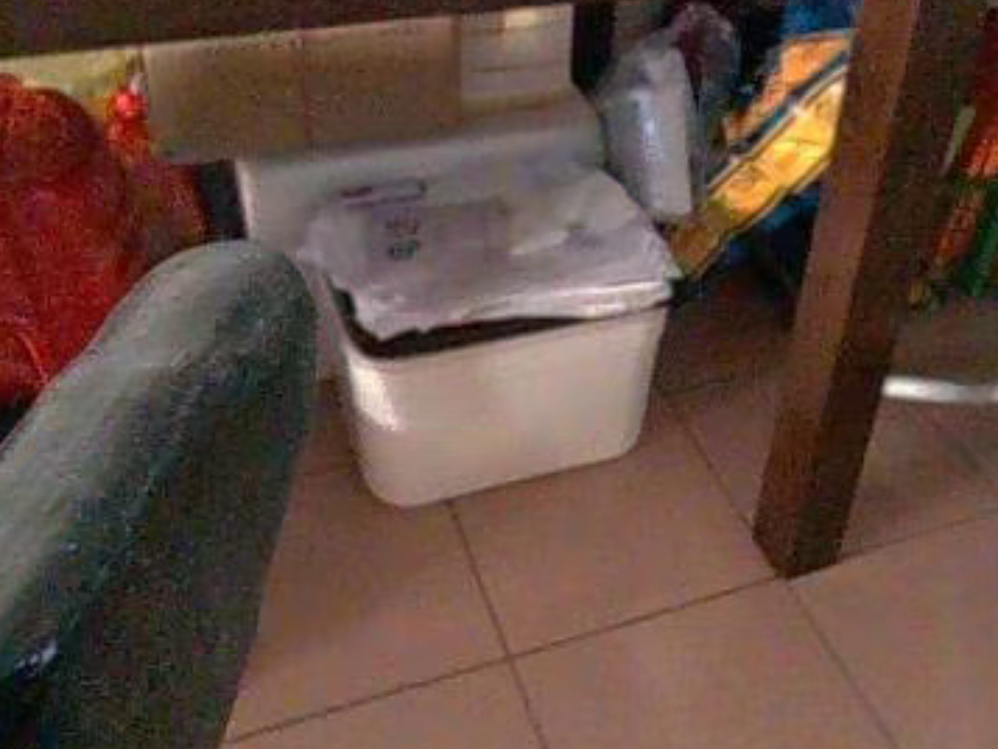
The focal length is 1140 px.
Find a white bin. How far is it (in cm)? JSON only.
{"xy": [493, 412], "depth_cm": 105.4}
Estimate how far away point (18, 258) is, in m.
0.709
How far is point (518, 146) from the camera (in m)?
1.149
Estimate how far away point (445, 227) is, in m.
1.050
